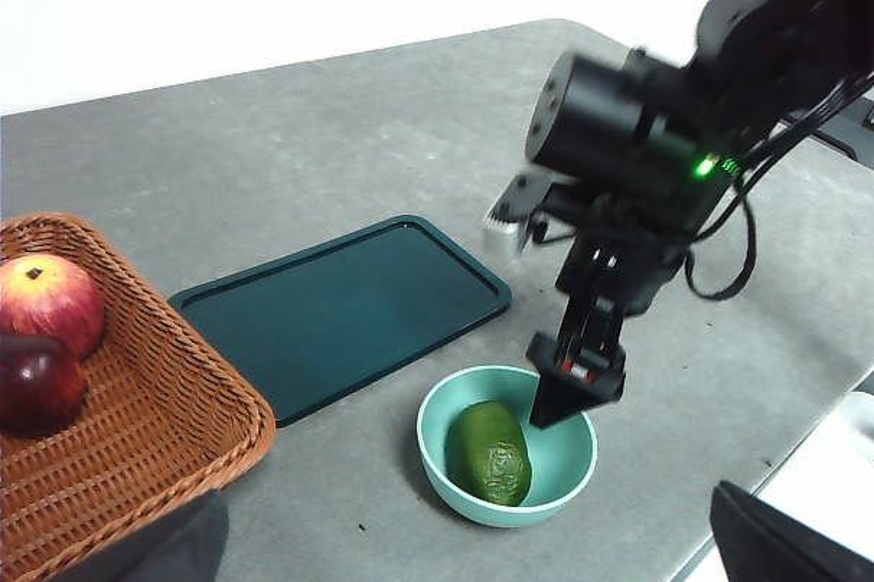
The arm's lateral step to align the jaws with the dark green avocado is 1.1 cm right.
The dark maroon fruit is located 38.1 cm from the end effector's fingertips.
The wicker basket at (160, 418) is positioned to the gripper's left.
The axial distance from the jaws to the wicker basket is 30.0 cm.
The separation between the fingertips and the teal bowl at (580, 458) measures 32.8 cm.
The remaining forward travel before the fingers are even with the dark green avocado is 27.1 cm.
